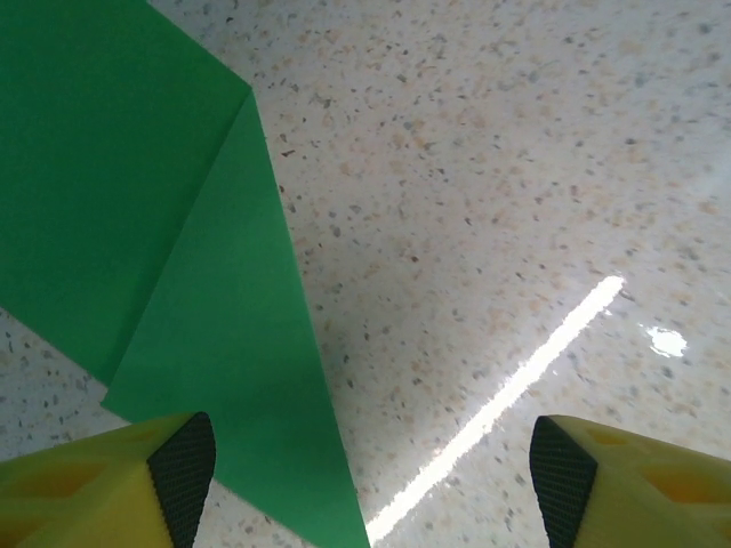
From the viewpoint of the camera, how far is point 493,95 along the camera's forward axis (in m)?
0.149

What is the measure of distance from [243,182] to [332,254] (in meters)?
0.037

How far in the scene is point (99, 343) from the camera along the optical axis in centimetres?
14.4

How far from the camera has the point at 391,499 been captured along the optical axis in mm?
148

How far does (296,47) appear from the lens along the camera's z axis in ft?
0.482

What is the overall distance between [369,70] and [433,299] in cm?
8.0

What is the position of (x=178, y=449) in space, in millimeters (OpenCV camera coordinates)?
(-33, 31, 78)

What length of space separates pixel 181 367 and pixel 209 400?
0.014 m

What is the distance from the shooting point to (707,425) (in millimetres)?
152

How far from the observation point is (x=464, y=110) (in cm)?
14.9

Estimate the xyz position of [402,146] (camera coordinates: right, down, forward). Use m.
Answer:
(0.012, -0.042, 0.148)

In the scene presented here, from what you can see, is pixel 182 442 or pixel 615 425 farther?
pixel 615 425

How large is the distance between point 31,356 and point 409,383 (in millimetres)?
125

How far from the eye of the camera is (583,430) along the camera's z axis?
3.12 inches

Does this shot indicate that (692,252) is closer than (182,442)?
No

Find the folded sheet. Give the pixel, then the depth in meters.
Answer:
(218, 344), 0.144 meters

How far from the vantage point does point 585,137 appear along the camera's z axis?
0.493ft
